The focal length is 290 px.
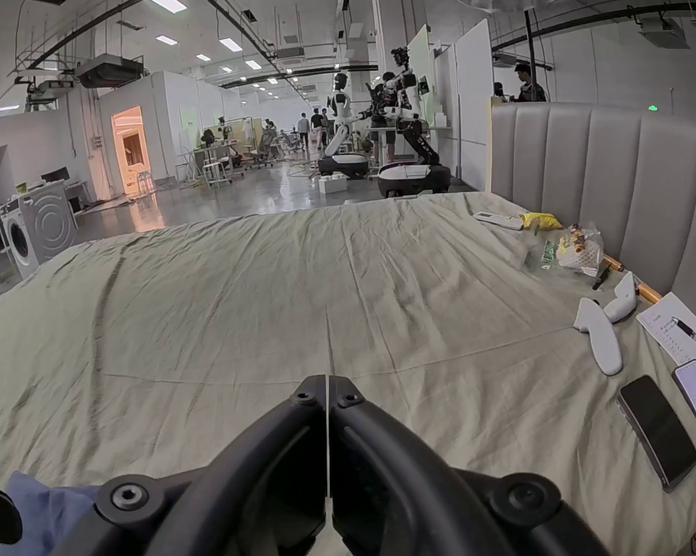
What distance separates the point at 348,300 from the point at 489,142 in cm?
91.2

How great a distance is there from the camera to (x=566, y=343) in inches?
12.96

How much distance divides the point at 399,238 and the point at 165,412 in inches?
23.55

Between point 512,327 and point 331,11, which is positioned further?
point 331,11

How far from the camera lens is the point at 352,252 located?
63.4 centimetres

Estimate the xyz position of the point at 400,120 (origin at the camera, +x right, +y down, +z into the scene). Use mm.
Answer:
(504, -1435, 2339)

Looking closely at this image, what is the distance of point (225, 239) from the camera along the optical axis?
77.5 cm

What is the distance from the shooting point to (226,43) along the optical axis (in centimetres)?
500.0

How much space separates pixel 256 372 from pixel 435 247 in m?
0.47

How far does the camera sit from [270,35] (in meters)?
5.50

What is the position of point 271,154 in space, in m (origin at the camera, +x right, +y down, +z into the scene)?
(-1.784, -2.914, 6.152)

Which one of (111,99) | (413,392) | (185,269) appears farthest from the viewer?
(111,99)

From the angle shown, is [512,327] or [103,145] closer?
[512,327]

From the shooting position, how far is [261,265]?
616mm

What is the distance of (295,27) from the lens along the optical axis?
5398mm

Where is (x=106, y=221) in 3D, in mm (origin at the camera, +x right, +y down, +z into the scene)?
(-4312, -935, 3811)

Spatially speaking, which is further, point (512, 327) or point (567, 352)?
point (512, 327)

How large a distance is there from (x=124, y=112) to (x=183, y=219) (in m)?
5.15

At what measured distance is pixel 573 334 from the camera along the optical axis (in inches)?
13.40

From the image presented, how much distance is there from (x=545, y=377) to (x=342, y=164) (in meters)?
3.84

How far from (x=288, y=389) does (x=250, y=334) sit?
12.8cm

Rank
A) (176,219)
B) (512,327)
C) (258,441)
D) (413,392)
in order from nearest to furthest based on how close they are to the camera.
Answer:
1. (258,441)
2. (413,392)
3. (512,327)
4. (176,219)

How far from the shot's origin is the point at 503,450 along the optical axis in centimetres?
22.6
